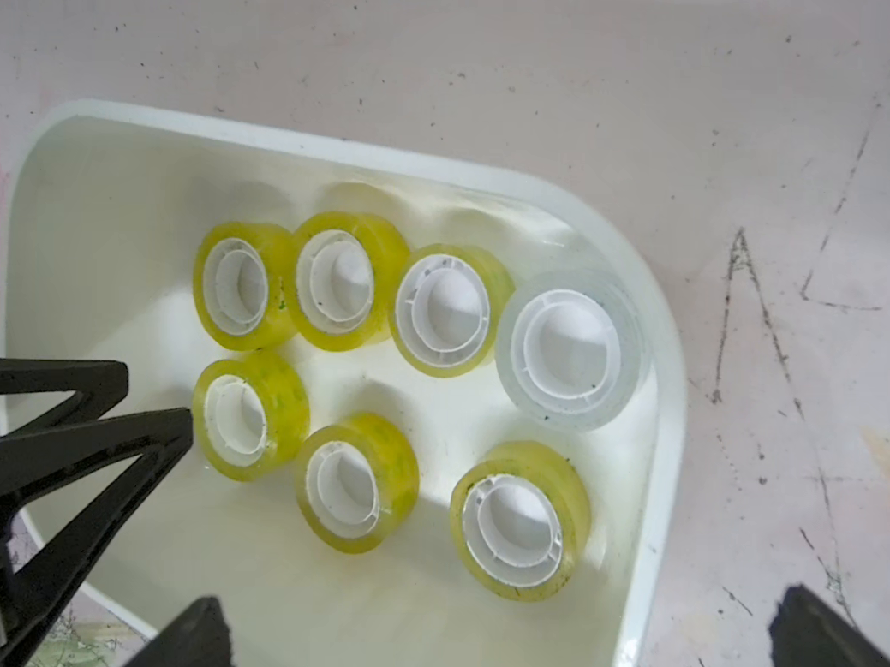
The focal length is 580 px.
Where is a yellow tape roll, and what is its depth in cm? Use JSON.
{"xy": [522, 497], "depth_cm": 20.6}
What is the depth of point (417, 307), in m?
0.201
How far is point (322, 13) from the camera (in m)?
0.226
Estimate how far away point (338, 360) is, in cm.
23.7
